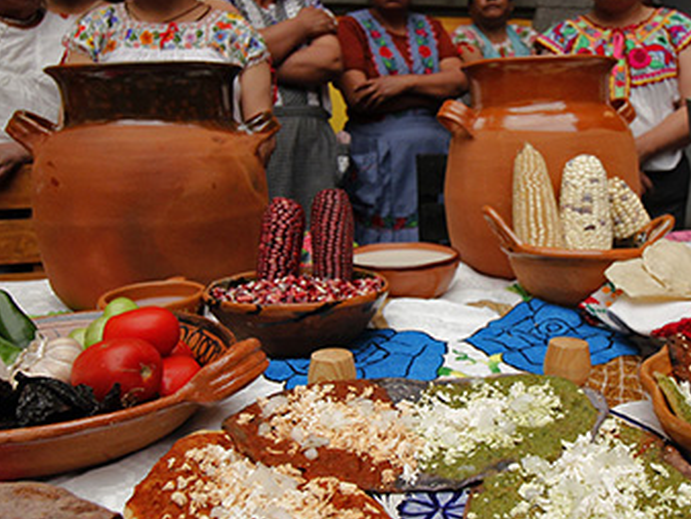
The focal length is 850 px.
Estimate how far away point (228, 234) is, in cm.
110.2
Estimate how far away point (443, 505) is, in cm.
60.5
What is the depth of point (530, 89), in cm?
129.3
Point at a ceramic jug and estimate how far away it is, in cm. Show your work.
Position in the image: (144, 177)
Edge pixels: (33, 226), (273, 120)
Span in pixels = sqrt((273 - 33)**2 + (226 - 120)**2) = 262 px
Real span ~ 32.7 cm
Distance from the camera = focal length * real span / span in pixels = 850 * 32.7 / 262 = 106.1 cm
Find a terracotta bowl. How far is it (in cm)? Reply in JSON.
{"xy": [62, 435], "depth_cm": 62.9}
